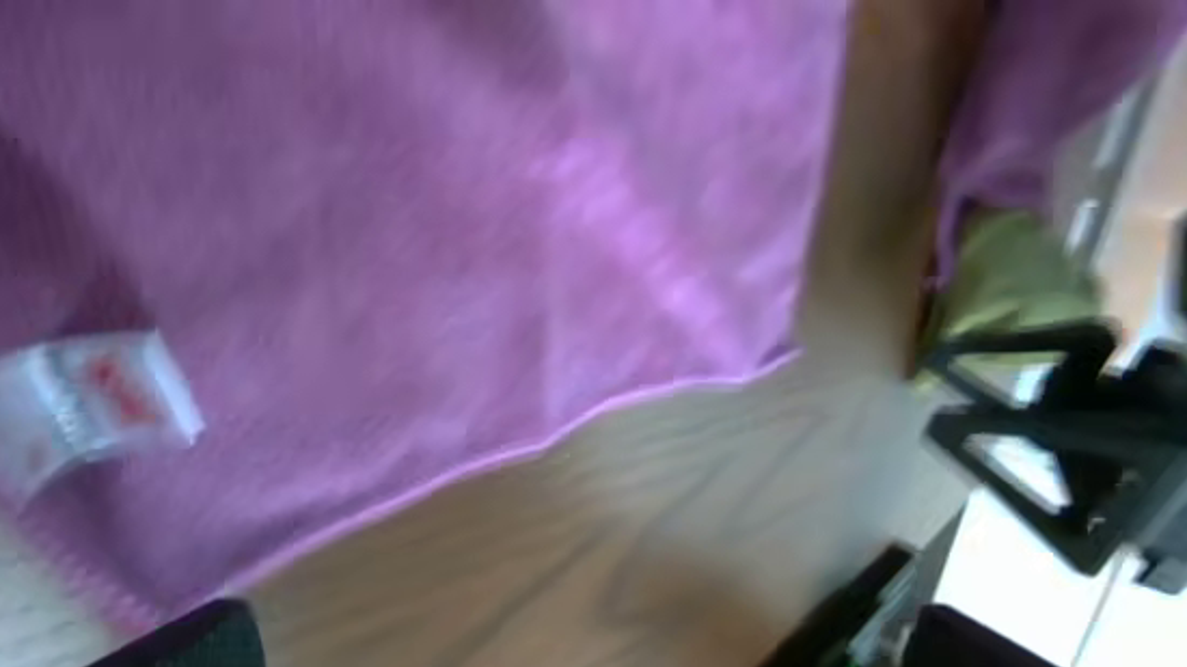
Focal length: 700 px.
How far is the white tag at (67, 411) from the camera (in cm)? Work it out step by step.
Real size: about 2.1 cm
Edges: (45, 343), (84, 460)
Size in the image = sqrt((84 - 45)^2 + (460 - 343)^2) = 123 px
Depth = focal length * real size / size in the image = 700 * 2.1 / 123 = 12.0 cm
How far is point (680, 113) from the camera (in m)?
0.215
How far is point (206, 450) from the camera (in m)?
0.141
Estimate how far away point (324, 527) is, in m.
0.165
